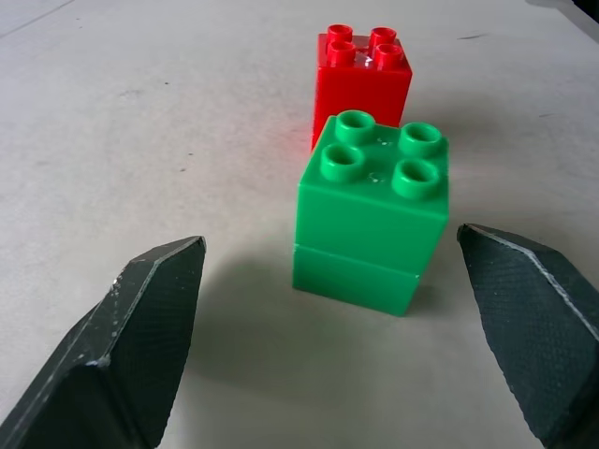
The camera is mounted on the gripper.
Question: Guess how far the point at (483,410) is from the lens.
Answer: About 8.2 centimetres.

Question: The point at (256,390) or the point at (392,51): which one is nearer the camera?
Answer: The point at (256,390).

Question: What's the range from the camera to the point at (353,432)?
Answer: About 7.9 centimetres.

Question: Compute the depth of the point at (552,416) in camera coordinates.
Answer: About 6.4 centimetres.

